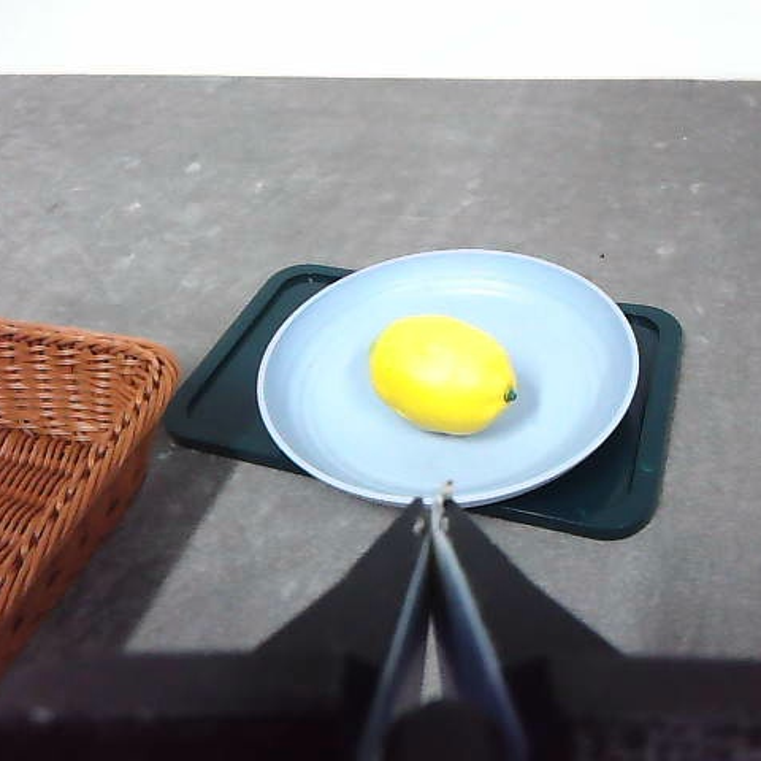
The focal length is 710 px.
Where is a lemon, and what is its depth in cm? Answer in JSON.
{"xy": [443, 371], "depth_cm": 33.2}
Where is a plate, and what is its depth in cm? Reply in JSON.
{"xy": [566, 336], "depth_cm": 40.2}
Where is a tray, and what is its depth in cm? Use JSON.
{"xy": [604, 498], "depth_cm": 33.1}
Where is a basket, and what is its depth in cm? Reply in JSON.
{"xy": [34, 416], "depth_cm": 39.7}
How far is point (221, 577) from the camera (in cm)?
33.1
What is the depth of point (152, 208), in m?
0.596
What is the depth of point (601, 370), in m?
0.377
